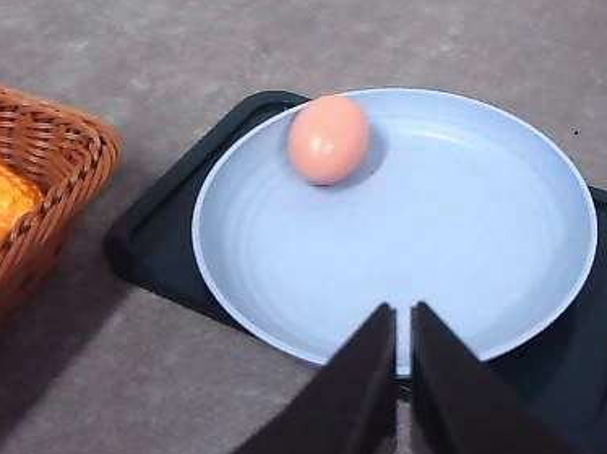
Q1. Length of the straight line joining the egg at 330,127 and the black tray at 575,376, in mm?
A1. around 175 mm

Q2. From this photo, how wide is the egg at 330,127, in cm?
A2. around 4.3 cm

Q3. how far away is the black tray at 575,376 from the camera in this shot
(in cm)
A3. around 33.0 cm

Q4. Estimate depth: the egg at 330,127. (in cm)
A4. around 39.4 cm

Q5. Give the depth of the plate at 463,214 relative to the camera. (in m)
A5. around 0.397 m

